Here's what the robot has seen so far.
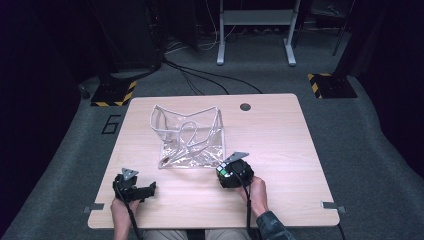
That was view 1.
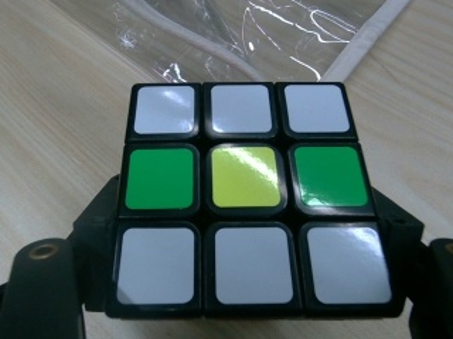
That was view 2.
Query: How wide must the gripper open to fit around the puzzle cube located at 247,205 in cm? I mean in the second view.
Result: 6.0
